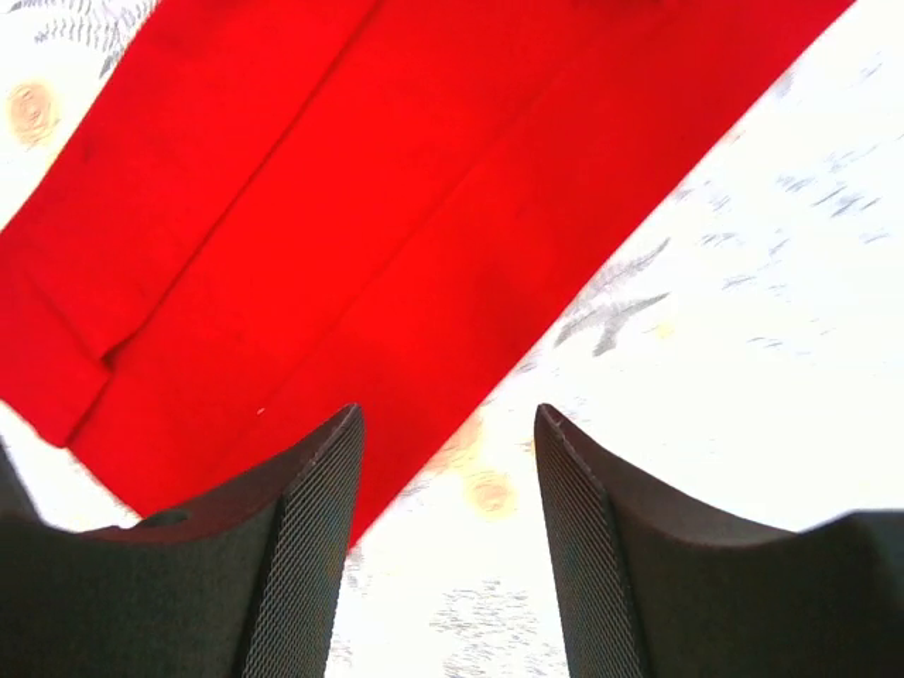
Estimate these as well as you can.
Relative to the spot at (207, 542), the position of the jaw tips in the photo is higher.
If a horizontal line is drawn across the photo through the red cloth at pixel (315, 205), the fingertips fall below it.
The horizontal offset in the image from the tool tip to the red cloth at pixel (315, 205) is 6.9 centimeters to the left.
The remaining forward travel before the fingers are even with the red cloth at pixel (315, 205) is 15.4 centimeters.
